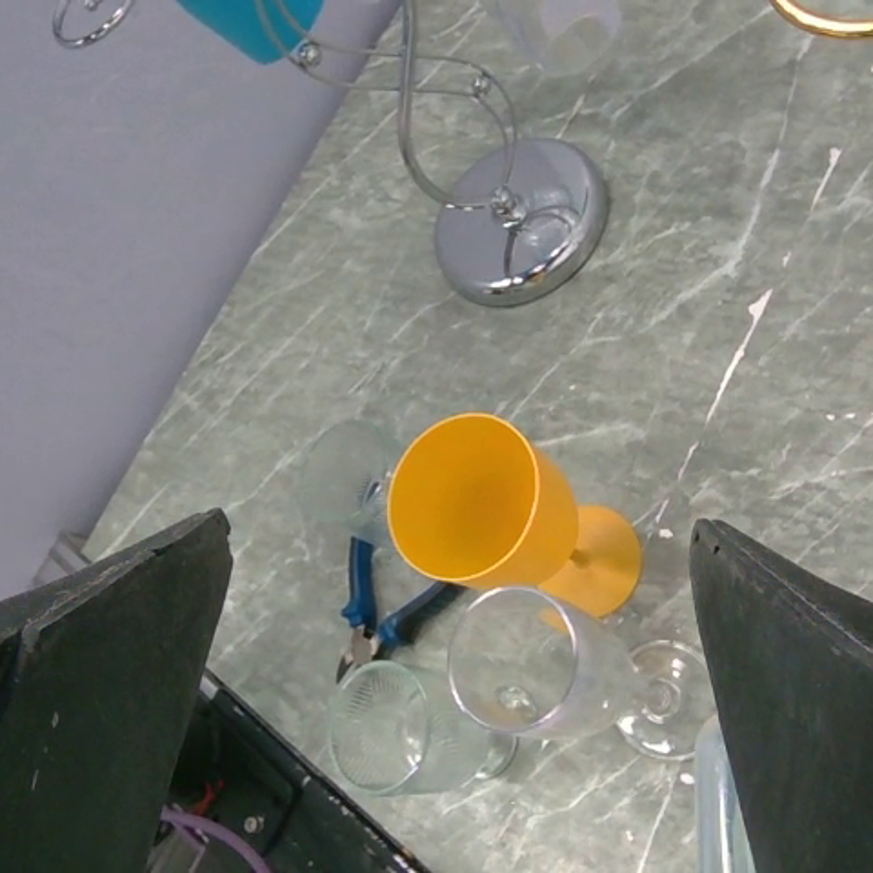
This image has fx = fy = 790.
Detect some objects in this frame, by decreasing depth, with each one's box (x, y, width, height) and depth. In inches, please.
- clear drinking glass: [298, 420, 106, 127]; 25.1 in
- blue handled pliers: [336, 538, 126, 144]; 21.7 in
- clear drinking glass: [327, 662, 190, 133]; 17.7 in
- yellow plastic goblet: [387, 413, 255, 204]; 17.2 in
- clear drinking glass: [449, 587, 266, 173]; 11.8 in

